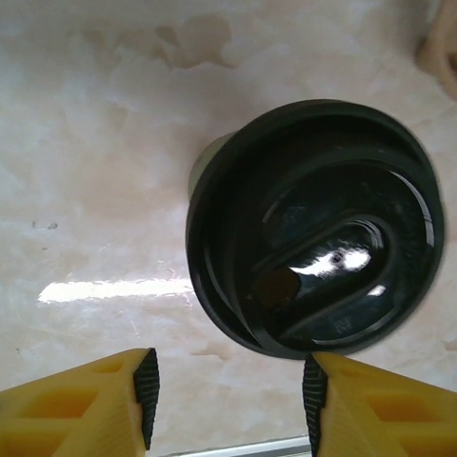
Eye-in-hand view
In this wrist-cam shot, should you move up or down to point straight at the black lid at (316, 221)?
up
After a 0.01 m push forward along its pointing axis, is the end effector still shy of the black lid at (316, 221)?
yes
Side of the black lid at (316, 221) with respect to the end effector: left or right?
right
